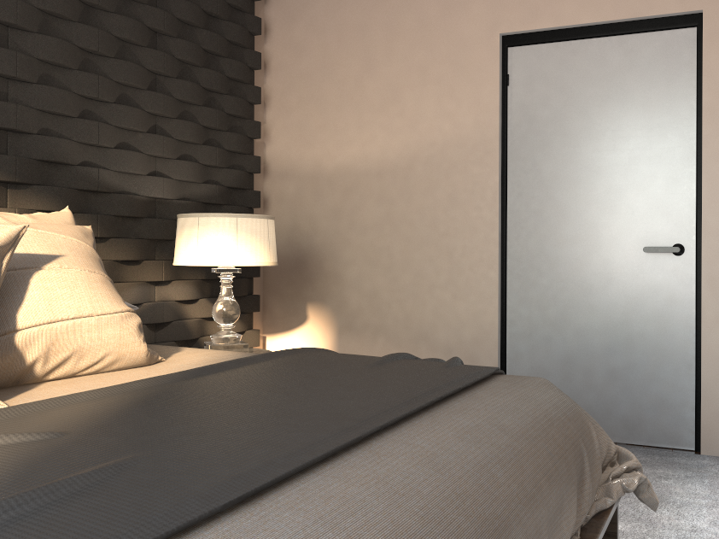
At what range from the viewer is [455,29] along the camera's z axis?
3.98 meters

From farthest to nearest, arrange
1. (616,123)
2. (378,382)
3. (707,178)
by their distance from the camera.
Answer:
(616,123) → (707,178) → (378,382)

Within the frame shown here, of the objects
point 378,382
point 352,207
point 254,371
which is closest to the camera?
point 378,382

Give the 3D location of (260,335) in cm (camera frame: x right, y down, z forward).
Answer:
(-59, 39, 457)

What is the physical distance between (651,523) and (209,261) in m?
2.02

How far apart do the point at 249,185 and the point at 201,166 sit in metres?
0.44

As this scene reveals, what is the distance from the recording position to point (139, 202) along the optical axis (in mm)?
3544

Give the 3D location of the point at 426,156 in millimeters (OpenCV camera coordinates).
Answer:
(367, -614, 4067)

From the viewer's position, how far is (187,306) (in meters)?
3.90

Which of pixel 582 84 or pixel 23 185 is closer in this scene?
pixel 23 185

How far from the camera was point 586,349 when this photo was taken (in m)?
3.72

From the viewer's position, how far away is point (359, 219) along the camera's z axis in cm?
427

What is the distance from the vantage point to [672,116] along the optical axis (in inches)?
138

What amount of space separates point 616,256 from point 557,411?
6.35 feet

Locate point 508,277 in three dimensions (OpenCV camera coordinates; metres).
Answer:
(0.79, 0.04, 3.91)

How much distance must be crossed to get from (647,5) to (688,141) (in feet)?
2.26

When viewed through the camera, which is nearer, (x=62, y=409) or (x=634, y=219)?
(x=62, y=409)

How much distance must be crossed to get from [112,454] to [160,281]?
2653 millimetres

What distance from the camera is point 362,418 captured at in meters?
1.41

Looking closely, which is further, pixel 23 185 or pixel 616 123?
pixel 616 123

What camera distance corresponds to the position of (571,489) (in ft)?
5.50

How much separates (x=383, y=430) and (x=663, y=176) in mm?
2656

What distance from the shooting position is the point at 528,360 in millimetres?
3869
